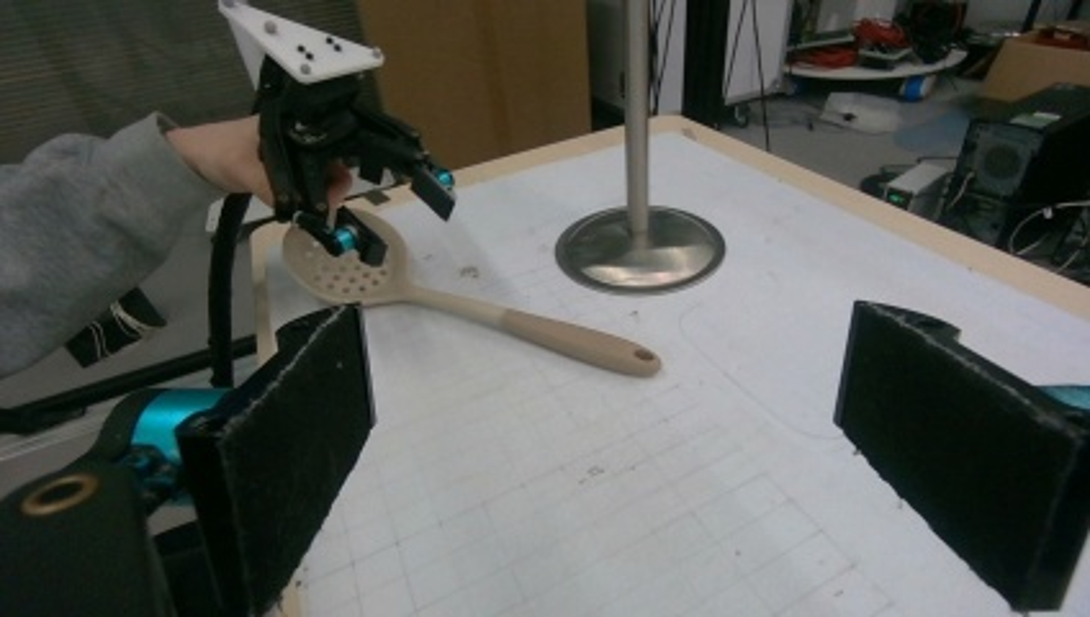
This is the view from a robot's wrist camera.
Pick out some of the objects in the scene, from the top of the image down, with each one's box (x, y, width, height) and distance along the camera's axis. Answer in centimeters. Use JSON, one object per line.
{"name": "cardboard box", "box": [357, 0, 234, 170], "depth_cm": 198.9}
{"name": "metal pole stand", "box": [555, 0, 170, 293], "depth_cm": 48.5}
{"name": "cardboard box", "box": [979, 31, 111, 72], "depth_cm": 226.8}
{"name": "black computer tower", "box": [941, 85, 149, 164], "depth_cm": 141.3}
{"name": "beige slotted spoon", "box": [283, 211, 378, 167], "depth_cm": 46.2}

